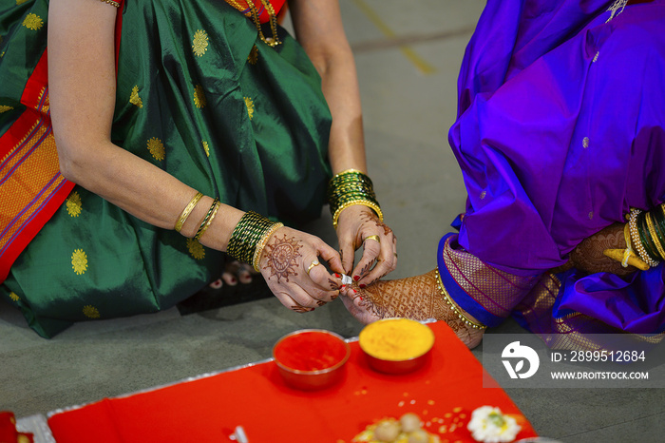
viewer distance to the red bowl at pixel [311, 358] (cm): 136.5
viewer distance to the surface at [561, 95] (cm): 161.3
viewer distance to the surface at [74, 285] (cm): 177.6
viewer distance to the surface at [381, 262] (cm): 168.8
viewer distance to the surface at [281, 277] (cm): 162.6
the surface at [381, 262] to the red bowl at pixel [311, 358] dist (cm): 35.6
